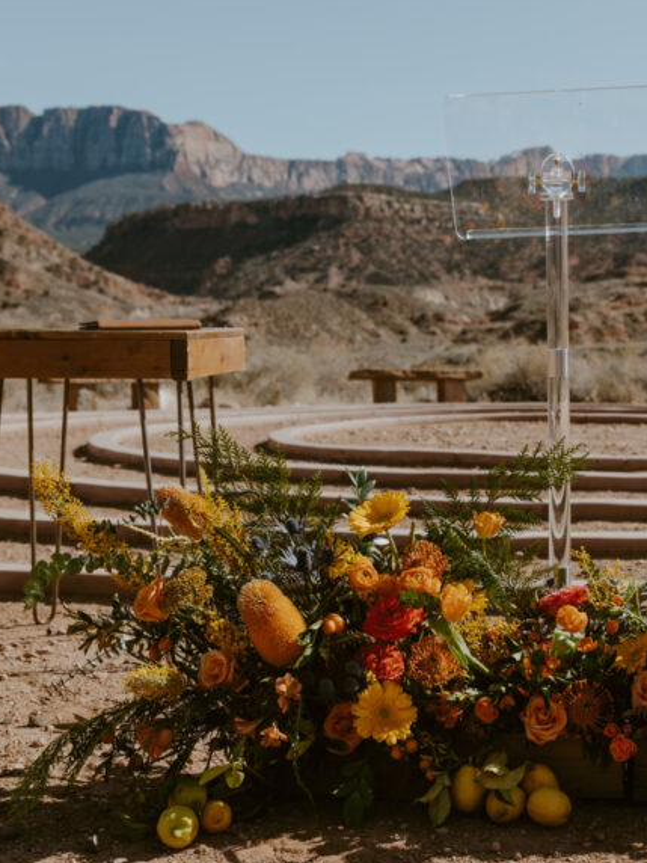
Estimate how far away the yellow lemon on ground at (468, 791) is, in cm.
303.5
